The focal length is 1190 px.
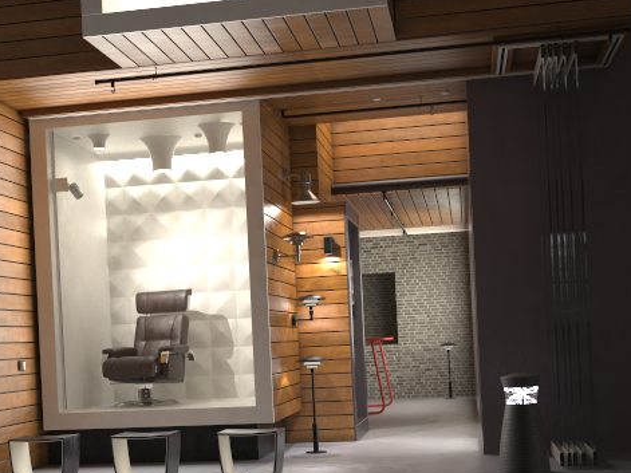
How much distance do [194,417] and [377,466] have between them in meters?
1.69

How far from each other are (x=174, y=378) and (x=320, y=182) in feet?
8.15

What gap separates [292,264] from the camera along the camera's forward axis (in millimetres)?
11401

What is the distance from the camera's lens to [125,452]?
828 cm

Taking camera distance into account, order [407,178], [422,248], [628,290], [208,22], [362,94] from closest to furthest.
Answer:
1. [208,22]
2. [628,290]
3. [362,94]
4. [407,178]
5. [422,248]

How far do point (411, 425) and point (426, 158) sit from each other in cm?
290

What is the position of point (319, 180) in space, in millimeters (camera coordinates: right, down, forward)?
(31, -540, 11682)

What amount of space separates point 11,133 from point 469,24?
12.8 ft

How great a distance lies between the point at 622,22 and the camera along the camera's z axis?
8.51m

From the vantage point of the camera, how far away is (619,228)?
966 centimetres

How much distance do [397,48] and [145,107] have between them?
7.61ft

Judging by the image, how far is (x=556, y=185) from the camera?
8.59 m

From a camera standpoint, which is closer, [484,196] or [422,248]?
[484,196]

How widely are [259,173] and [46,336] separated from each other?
2.30 m

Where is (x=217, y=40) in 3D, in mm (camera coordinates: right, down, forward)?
(-674, -1330, 8233)

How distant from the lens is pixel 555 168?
28.2 ft

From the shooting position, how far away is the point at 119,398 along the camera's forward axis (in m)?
11.6

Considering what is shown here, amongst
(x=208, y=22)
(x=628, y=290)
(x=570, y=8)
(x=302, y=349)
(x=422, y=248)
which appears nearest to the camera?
(x=208, y=22)

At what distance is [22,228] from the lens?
32.6 feet

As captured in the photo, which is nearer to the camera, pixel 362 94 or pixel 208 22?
pixel 208 22

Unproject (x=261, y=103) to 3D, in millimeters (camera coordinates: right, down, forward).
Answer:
(-460, -1112, 10156)

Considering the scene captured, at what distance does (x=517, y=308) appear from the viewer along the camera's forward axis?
9.71 metres

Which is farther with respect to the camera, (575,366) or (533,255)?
(533,255)
